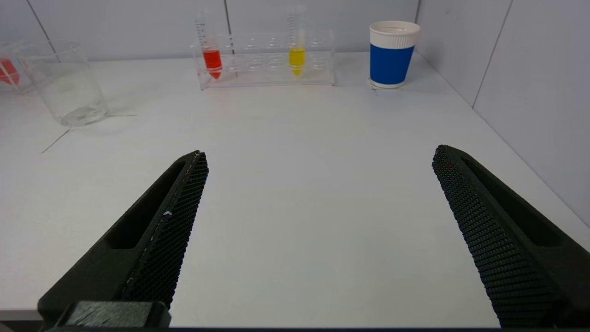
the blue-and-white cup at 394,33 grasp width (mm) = 64
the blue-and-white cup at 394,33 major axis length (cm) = 10.8
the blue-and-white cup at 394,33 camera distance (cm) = 44.3
